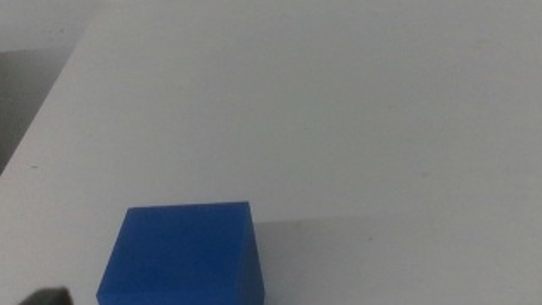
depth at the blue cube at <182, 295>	0.254 m
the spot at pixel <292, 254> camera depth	0.343 m
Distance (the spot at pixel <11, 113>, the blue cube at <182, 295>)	0.474 m
